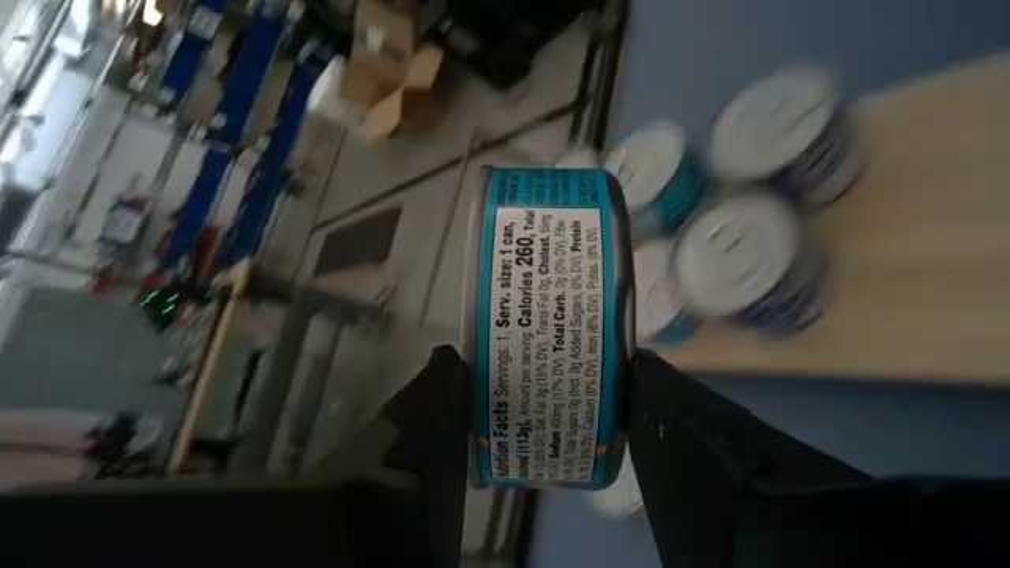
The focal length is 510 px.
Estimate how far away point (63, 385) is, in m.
2.52
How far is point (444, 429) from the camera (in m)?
0.07
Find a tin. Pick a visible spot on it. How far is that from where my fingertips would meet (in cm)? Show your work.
Where the fingertips would meet: pixel (555, 378), depth ≈ 11.0 cm
Tin: pixel (551, 330), depth ≈ 9.6 cm
Forward = object depth - fingertip depth = 9.6 - 11.0 = -1.4 cm
Right of the fingertips ≈ -0.2 cm
Down from the fingertips ≈ -1.1 cm
Total distance = sqrt(forward^2 + right^2 + down^2) = sqrt((-1.4)^2 + (-0.2)^2 + (-1.1)^2) = 1.8 cm
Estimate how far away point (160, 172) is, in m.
4.40
